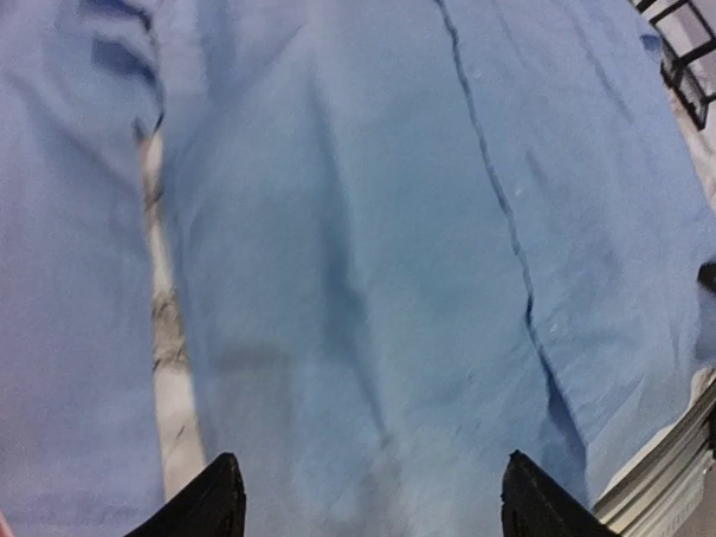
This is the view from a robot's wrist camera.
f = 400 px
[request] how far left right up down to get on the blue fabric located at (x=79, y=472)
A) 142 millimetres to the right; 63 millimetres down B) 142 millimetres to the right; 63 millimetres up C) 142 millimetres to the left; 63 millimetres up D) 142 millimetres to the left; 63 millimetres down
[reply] D) 142 millimetres to the left; 63 millimetres down
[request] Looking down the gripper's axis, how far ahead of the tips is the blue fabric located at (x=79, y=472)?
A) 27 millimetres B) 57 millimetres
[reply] A) 27 millimetres
